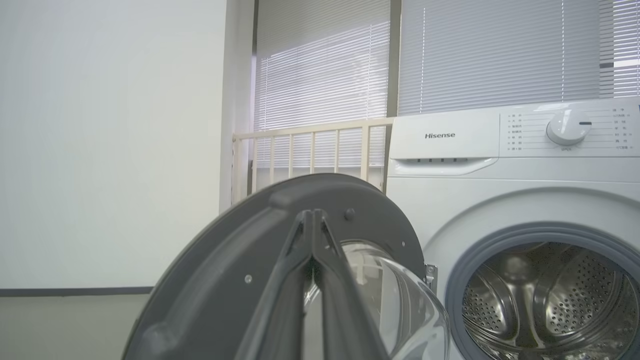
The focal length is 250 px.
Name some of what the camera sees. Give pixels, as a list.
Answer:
- white wall [110, 149]
- door [225, 270]
- cream railing [313, 131]

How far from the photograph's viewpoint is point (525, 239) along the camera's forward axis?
420 mm

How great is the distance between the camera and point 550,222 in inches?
15.75
